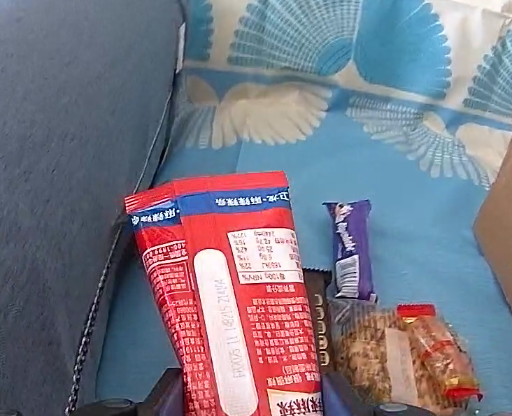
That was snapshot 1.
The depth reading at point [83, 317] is 23.6 cm.
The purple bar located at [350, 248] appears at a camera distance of 35.2 cm.
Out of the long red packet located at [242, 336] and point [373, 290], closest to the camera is the long red packet located at [242, 336].
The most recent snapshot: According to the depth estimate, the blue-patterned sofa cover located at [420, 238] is 41.4 cm from the camera.
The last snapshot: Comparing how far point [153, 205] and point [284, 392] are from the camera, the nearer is point [284, 392].
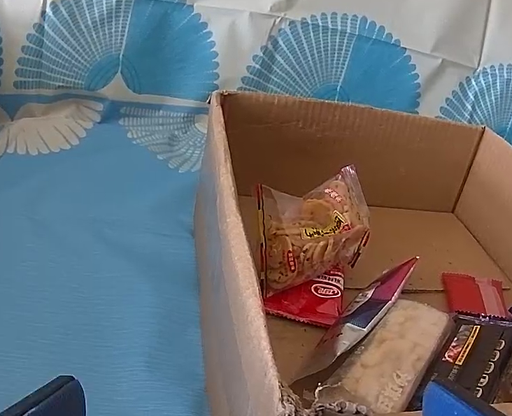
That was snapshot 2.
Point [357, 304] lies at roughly 33.7 cm from the camera.
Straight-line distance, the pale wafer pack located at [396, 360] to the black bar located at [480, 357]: 5.7 cm.
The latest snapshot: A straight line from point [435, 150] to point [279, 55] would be 27.2 cm long.
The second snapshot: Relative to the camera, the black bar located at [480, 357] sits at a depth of 29.3 cm.
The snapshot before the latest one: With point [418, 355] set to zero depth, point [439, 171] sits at 24.7 cm.
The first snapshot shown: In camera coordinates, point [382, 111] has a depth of 59.8 cm.
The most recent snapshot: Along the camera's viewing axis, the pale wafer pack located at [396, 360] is 29.0 cm out.
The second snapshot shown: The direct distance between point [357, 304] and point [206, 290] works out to 10.1 cm.
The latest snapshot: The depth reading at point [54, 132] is 59.4 cm.
